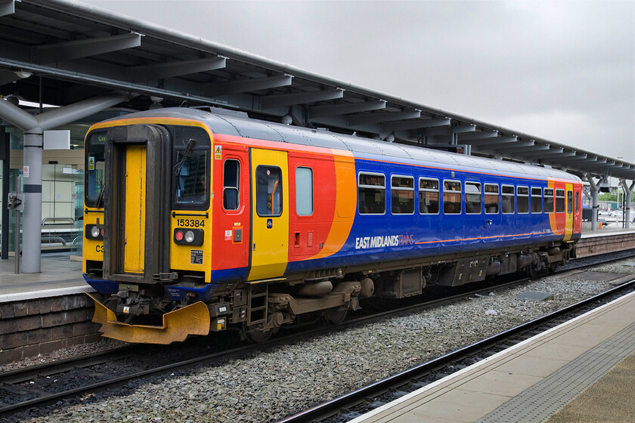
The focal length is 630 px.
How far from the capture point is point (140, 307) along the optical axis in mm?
8336

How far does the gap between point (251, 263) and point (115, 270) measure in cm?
185

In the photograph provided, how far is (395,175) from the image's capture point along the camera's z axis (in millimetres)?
11852

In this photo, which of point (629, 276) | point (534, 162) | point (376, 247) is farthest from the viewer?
point (534, 162)

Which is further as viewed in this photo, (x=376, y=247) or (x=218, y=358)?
(x=376, y=247)

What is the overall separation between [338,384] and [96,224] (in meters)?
4.22

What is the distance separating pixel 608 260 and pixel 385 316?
61.3ft

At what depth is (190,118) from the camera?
27.7 feet

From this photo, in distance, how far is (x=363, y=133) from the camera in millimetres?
21547

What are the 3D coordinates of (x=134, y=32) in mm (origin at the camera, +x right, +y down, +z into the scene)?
(-3219, -3152, 11078)

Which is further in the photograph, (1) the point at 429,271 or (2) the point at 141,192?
(1) the point at 429,271

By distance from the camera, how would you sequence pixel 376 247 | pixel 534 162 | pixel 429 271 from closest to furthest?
pixel 376 247
pixel 429 271
pixel 534 162

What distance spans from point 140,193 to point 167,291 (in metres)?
1.36

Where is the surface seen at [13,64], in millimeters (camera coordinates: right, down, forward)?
(-4796, -2323, 9930)

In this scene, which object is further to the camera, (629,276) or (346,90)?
(629,276)

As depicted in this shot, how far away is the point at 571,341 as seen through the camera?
927 centimetres

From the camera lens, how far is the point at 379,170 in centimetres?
1143

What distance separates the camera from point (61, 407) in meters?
6.58

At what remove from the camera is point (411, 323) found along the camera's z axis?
452 inches

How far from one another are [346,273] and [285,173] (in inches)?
98.9

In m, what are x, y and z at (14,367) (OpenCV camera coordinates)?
(-3.97, 2.05, 8.24)

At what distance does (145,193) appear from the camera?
838cm

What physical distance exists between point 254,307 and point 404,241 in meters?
4.04
